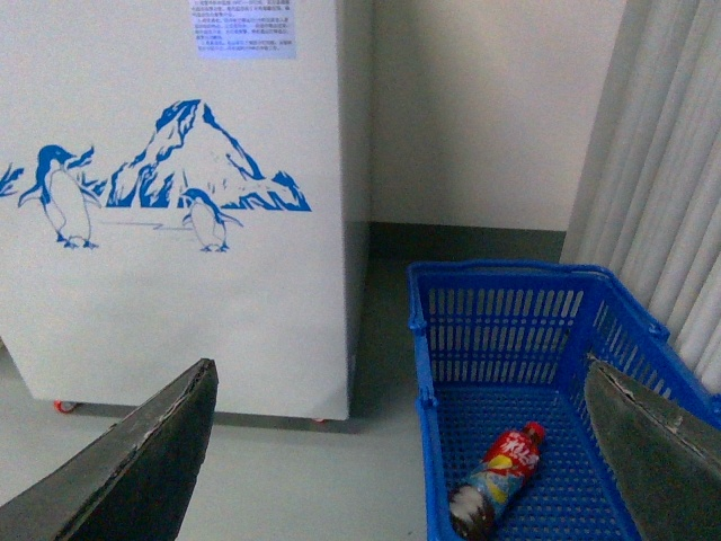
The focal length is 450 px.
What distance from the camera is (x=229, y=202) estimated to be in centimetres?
51.7

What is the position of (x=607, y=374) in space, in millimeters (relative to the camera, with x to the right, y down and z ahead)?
(51, 21, 93)

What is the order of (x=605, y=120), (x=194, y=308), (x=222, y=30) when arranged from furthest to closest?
(x=605, y=120) → (x=194, y=308) → (x=222, y=30)

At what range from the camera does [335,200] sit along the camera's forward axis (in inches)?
20.19

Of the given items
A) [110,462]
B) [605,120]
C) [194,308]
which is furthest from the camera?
[605,120]

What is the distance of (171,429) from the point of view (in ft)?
0.260

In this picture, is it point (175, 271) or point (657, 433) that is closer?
point (657, 433)

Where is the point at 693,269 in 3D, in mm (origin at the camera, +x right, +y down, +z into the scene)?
(407, -7, 543)

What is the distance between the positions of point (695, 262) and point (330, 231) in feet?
1.456

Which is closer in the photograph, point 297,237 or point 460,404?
point 297,237

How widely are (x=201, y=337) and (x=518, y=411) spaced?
1.710 ft

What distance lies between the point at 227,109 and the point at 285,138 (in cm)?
6.5

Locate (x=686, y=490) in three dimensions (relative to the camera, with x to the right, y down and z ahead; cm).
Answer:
(5.4, 3.5, 7.3)

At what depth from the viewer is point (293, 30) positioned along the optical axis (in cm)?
42.7

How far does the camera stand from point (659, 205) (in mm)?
626

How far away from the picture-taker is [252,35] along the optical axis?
0.428 metres

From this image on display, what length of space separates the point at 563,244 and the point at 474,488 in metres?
0.700

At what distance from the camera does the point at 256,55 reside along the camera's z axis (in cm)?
43.7

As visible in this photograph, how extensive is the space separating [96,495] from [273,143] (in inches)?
17.98

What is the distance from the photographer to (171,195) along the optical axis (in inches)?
20.25

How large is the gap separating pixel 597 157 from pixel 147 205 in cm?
80.7

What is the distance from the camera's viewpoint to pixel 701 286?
0.537 meters

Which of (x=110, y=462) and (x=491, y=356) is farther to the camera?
(x=491, y=356)
